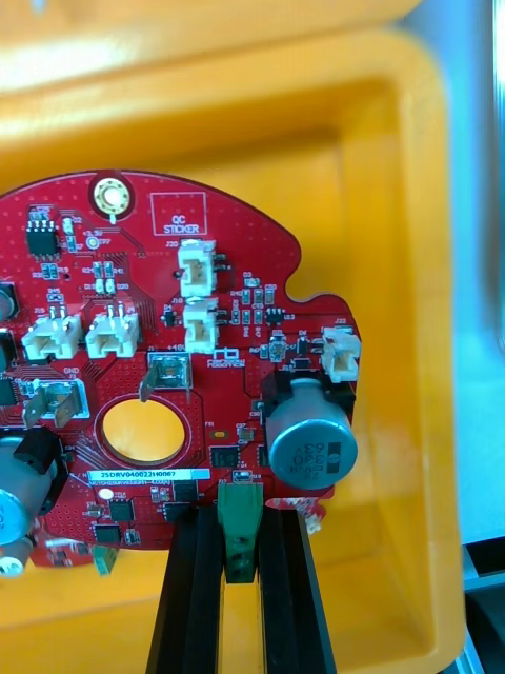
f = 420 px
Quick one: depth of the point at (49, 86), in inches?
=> I'd estimate 5.1 in.
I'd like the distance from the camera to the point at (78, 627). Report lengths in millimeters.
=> Estimated at 269 mm.
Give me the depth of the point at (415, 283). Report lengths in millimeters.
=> 159 mm from the camera.
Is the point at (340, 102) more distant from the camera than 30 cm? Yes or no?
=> no
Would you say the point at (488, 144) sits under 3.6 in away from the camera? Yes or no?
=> no
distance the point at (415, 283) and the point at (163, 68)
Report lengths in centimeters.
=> About 11.6 cm, straight-line.
